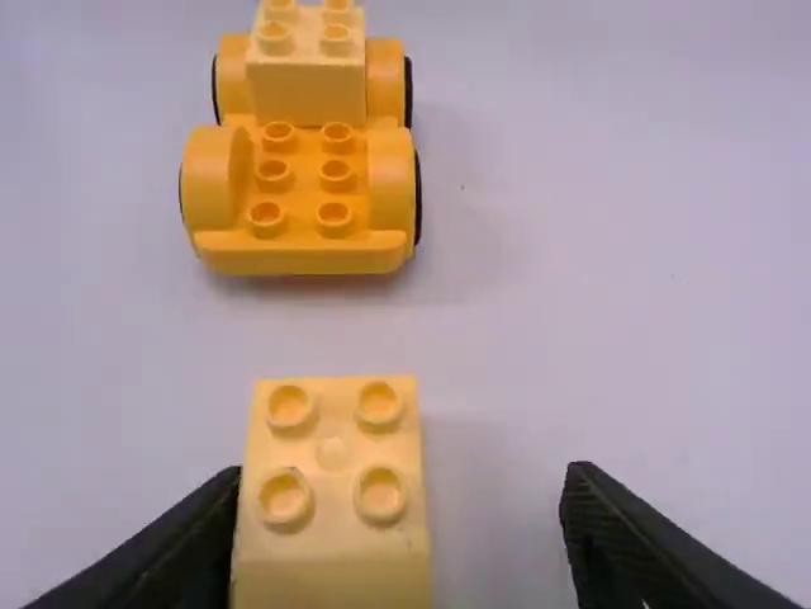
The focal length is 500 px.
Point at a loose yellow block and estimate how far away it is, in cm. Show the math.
Location: (336, 558)
Edge pixels: (240, 492), (425, 492)
Size in pixels = 425 - 240 = 185 px
Real size ≈ 3.1 cm
Depth = focal length * real size / size in pixels = 500 * 3.1 / 185 = 8.4 cm
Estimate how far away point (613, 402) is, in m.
0.12
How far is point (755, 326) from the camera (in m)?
0.14
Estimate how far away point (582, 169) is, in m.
0.17
